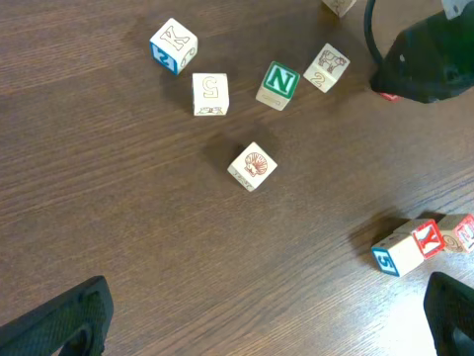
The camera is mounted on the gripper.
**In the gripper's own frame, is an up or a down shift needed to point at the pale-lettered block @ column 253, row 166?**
down

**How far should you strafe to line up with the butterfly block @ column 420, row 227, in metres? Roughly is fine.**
right: 0.15 metres

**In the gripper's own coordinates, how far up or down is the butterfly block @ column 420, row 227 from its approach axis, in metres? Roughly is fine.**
down: 0.11 metres

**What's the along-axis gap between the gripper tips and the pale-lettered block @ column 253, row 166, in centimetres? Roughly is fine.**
about 19 centimetres

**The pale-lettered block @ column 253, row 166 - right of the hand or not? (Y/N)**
N

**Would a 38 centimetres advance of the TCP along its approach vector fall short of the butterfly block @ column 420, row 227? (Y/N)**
N

